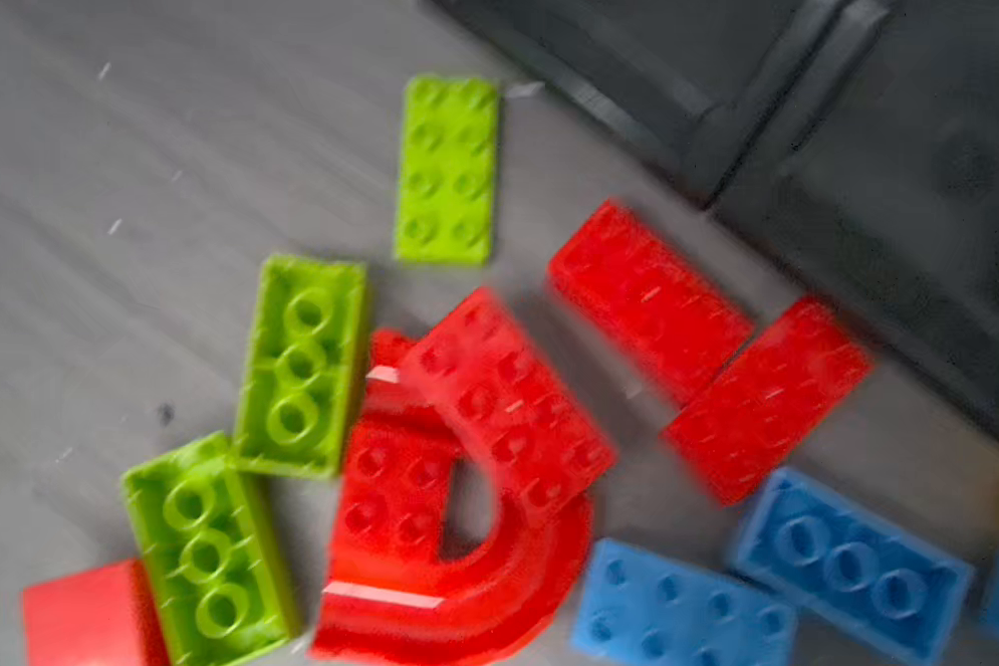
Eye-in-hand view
- range to the lime green lego located at <199, 512>: 0.214 meters
- the lime green lego located at <199, 512> length: 0.065 meters
